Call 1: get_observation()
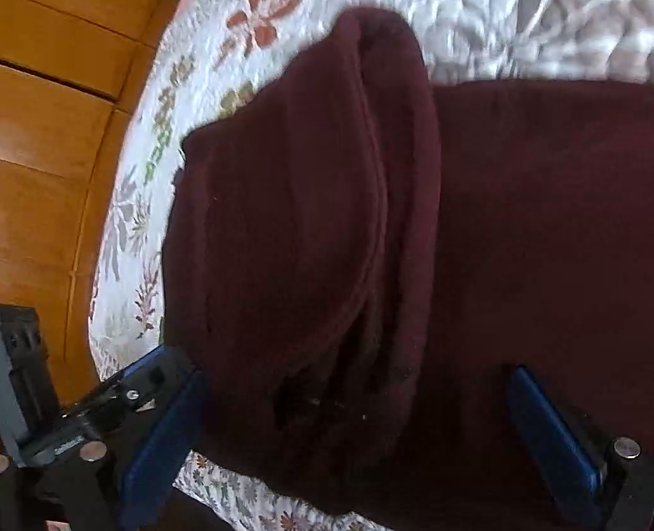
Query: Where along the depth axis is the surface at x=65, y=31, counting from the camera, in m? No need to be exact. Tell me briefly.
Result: Looks like 1.31 m.
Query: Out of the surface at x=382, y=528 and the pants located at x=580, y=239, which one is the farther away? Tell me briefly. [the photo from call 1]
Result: The surface at x=382, y=528.
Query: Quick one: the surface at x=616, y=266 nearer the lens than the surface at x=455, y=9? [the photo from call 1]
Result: Yes
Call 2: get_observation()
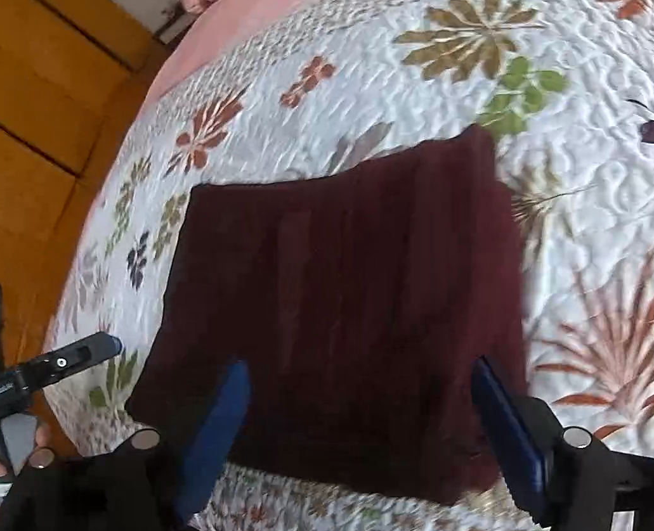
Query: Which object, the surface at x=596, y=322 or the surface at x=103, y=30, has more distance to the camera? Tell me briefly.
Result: The surface at x=103, y=30, by depth.
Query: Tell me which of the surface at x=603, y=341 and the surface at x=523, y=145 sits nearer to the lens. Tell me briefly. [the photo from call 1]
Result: The surface at x=603, y=341 is closest.
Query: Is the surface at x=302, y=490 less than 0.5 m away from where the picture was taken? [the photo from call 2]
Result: Yes
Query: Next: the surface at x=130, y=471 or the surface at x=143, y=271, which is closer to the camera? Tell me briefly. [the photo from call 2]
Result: It's the surface at x=130, y=471.
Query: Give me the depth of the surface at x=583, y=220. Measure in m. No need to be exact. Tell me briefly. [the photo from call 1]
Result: Around 0.11 m.
